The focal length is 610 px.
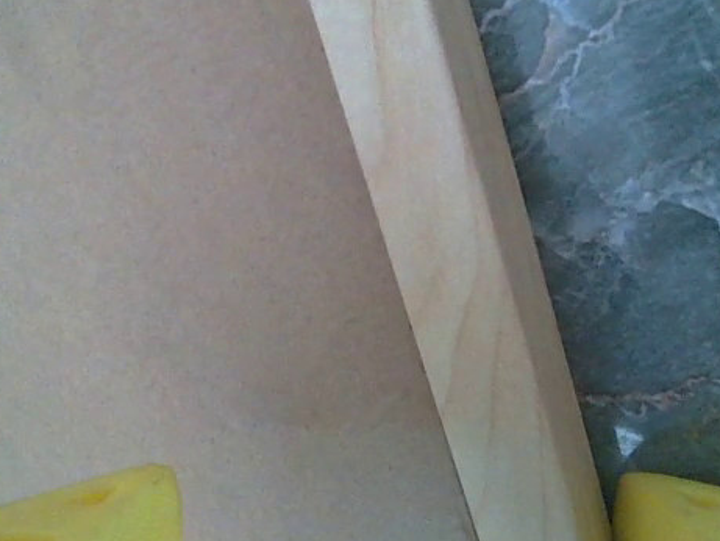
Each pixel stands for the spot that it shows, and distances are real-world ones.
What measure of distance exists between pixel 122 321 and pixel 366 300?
0.206 feet

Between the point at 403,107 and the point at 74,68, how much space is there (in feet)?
0.26

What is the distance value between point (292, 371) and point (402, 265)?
0.156 feet

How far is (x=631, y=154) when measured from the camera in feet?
0.25

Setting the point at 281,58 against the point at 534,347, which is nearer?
the point at 534,347

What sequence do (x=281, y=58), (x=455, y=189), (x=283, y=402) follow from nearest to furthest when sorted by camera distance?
(x=455, y=189) < (x=281, y=58) < (x=283, y=402)

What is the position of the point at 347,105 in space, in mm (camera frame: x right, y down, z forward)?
(-1, -20, 74)

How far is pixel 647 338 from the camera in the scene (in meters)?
0.08

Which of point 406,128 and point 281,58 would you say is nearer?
point 406,128

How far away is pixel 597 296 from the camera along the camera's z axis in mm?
83

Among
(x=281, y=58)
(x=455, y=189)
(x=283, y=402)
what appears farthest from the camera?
(x=283, y=402)

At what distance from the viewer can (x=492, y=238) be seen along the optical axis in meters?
0.07

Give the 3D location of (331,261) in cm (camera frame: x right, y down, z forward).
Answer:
(-0.5, -0.1, 10.4)

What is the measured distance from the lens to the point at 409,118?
7.2 cm

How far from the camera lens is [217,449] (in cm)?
13.5

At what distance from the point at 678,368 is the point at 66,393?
0.14 meters

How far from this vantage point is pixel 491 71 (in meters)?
0.08

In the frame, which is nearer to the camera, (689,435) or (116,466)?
(689,435)

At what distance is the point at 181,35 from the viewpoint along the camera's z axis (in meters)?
0.10

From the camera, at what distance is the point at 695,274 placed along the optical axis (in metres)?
0.08

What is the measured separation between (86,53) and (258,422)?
0.258 feet

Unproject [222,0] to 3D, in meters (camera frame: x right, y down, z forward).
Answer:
(-0.022, -0.044, 0.099)

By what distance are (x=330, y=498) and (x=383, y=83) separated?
0.276 feet
